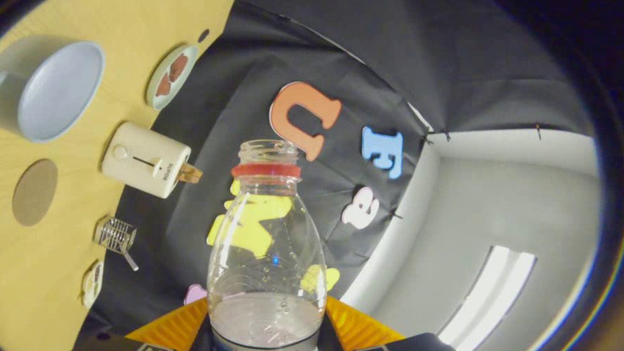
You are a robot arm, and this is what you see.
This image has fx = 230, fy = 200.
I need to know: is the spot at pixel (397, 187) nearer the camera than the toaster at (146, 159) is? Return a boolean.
false
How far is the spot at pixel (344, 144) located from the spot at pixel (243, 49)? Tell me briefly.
Estimated: 647 millimeters.
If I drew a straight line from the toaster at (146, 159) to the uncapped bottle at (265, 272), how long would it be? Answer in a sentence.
I get 396 millimeters.
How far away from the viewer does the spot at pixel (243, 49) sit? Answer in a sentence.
The depth is 732 millimeters.
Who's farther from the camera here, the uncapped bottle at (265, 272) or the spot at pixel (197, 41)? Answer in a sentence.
That's the spot at pixel (197, 41).
